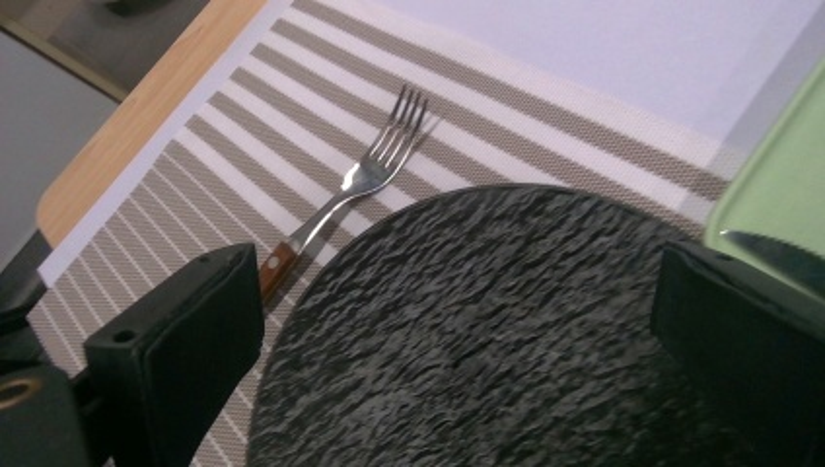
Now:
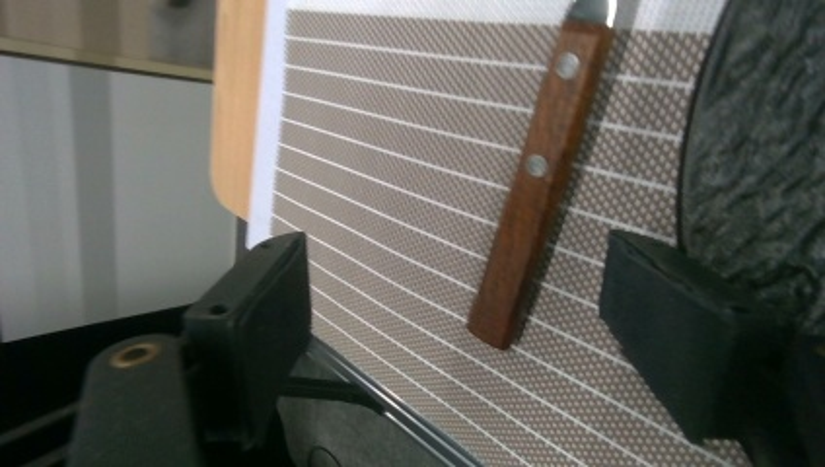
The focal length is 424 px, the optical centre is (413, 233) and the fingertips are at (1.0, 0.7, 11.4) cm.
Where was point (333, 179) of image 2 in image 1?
[138, 255]
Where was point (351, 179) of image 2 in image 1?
[150, 261]
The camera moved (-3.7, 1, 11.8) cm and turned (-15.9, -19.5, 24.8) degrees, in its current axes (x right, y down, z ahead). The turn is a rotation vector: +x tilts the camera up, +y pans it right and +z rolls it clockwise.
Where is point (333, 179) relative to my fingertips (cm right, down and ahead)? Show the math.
In image 1: (138, 255)
Lens distortion: small
Without the rotation = (138, 255) rotated by (15.9, 19.5, -24.8) degrees = (315, 214)
Shift in y = 214 - 179 = 35 px
Pixels from centre = 214 - 233 = -19 px
Depth = (focal length * move down - pixels from centre * move ahead) / shift = (424 * 1 - (-19) * 11.8) / 35 = (424 - (-224.2)) / 35 = 648.2 / 35 = 18.5 cm
Right of the camera = (x - centre x) * depth / focal length = (333 - 413) * 18.5 / 424 = -3.5 cm
Down from the camera = (y - centre y) * depth / focal length = (179 - 233) * 18.5 / 424 = -2.4 cm
Offset = (right, down, depth) - fingertips = (-3.5, -2.4, 18.5) - (1.0, 0.7, 11.4) = (-4.5, -3.1, 7.1) cm
If I closed now, would that point be between the fingertips? no
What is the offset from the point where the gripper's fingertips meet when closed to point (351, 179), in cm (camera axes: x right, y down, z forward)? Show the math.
In image 1: (150, 261)
Lens distortion: small
Without the rotation = (150, 261) rotated by (15.9, 19.5, -24.8) degrees = (325, 214)
Shift in y = 214 - 179 = 35 px
Pixels from centre = 214 - 233 = -19 px
Depth = (focal length * move down - pixels from centre * move ahead) / shift = (424 * 1 - (-19) * 11.8) / 35 = (424 - (-224.2)) / 35 = 648.2 / 35 = 18.5 cm
Right of the camera = (x - centre x) * depth / focal length = (351 - 413) * 18.5 / 424 = -2.7 cm
Down from the camera = (y - centre y) * depth / focal length = (179 - 233) * 18.5 / 424 = -2.4 cm
Offset = (right, down, depth) - fingertips = (-2.7, -2.4, 18.5) - (1.0, 0.7, 11.4) = (-3.7, -3.1, 7.1) cm
If I closed now, would that point be between the fingertips? no
